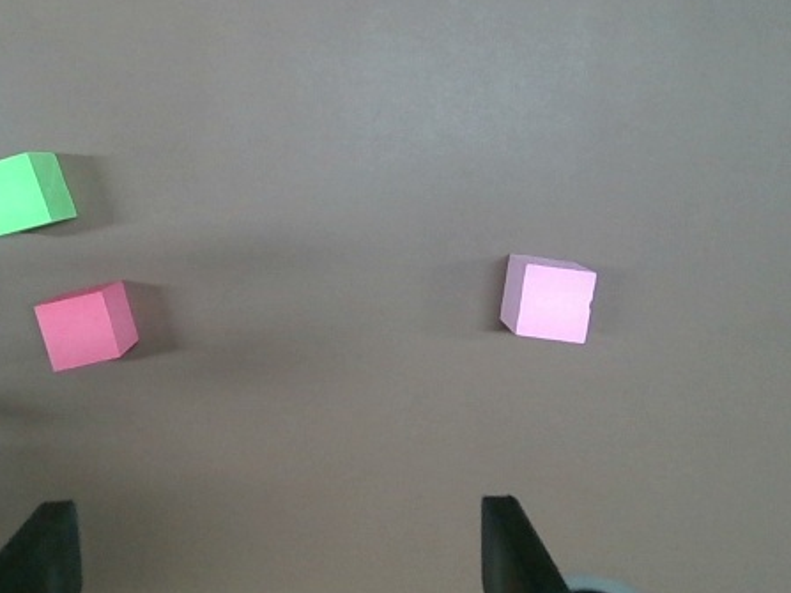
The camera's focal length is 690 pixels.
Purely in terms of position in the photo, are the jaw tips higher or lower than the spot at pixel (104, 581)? Higher
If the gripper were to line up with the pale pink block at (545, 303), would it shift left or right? Right
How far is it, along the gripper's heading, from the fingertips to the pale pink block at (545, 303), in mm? 401 mm
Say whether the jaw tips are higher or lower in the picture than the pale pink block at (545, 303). Lower
